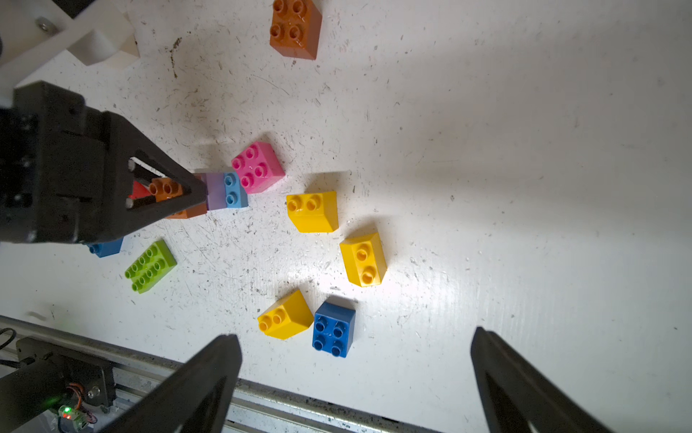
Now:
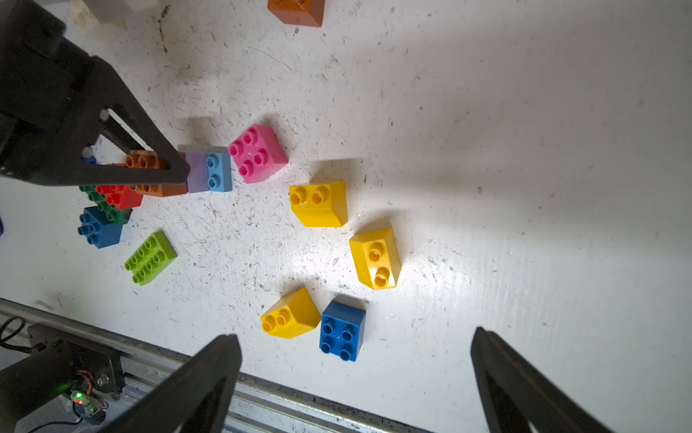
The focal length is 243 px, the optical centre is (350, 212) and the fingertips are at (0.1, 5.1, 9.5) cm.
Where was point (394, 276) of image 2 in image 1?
[380, 274]
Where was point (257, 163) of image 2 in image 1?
[258, 175]
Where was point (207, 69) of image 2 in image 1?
[213, 92]
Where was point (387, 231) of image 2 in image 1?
[374, 235]
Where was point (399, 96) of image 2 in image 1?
[382, 118]
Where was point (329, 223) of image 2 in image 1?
[322, 228]
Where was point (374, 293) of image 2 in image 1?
[363, 293]
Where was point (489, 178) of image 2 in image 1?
[461, 187]
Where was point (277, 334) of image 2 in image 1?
[273, 334]
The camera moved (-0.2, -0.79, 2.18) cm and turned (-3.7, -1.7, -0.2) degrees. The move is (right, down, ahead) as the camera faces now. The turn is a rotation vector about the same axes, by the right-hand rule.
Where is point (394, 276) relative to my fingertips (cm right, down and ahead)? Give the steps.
Same point in image 1: (380, 274)
Lens distortion: small
Without the rotation = (380, 274) rotated by (3.7, 1.7, 0.2) degrees = (387, 258)
Disparity in y = 258 - 276 = -18 px
Pixels from centre = 258 - 212 = 46 px
Depth = (focal length × move down - pixels from centre × move ahead) / disparity = (243 × (-0.79) - 46 × 2.18) / (-18) = (-191.97 - 100.28) / (-18) = -292.25 / (-18) = 16.2 cm
Right of the camera ≈ 2.9 cm
Down from the camera ≈ 4.0 cm
Offset = (right, down, depth) - fingertips = (2.9, 4.0, 16.2) - (0.1, 5.1, 9.5) = (2.8, -1.1, 6.7) cm
Between the fingers? no
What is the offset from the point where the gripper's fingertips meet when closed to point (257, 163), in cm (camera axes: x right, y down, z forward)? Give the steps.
Same point in image 1: (258, 175)
Lens distortion: small
Without the rotation = (258, 175) rotated by (3.7, 1.7, 0.2) degrees = (265, 159)
Disparity in x = 265 - 257 = 8 px, too small to triangulate
Depth by eye ≈ 18.1 cm
Right of the camera ≈ -6.9 cm
Down from the camera ≈ -3.4 cm
Offset = (right, down, depth) - fingertips = (-6.9, -3.4, 18.1) - (0.1, 5.1, 9.5) = (-7.0, -8.5, 8.6) cm
Between the fingers? no
